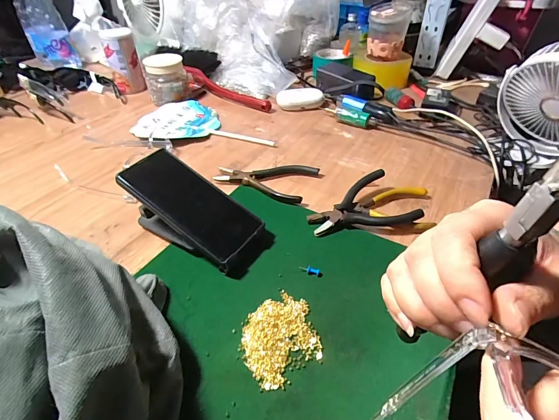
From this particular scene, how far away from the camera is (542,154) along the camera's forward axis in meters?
0.49

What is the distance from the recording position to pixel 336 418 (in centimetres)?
25.5

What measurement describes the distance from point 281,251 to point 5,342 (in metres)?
0.25

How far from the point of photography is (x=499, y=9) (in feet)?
2.24

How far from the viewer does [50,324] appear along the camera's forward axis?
195 mm

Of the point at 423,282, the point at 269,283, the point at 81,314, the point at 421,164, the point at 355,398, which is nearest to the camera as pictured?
the point at 423,282

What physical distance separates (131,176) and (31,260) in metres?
0.18

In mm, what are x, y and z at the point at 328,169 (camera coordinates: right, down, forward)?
(73, -60, 495)

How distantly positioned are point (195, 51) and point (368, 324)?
2.303 ft

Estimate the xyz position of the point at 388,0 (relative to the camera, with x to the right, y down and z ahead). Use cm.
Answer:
(22.8, -43.6, 69.1)

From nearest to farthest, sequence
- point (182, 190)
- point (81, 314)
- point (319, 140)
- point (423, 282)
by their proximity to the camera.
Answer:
point (423, 282)
point (81, 314)
point (182, 190)
point (319, 140)

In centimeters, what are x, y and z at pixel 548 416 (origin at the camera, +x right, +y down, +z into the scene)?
(10.5, 8.1, 13.0)

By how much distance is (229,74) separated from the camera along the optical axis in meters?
0.73

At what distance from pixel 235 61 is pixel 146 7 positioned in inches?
14.46

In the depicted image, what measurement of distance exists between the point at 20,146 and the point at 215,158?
34.7cm

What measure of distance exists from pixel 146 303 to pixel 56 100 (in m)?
0.56

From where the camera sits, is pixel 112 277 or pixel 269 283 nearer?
pixel 112 277

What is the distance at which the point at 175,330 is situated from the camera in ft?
1.03

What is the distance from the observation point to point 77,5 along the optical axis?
0.87 m

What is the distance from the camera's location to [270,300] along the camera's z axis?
1.074ft

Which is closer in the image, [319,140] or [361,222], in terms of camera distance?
[361,222]

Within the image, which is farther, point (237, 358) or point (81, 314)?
point (237, 358)

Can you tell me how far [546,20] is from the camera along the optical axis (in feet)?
2.56
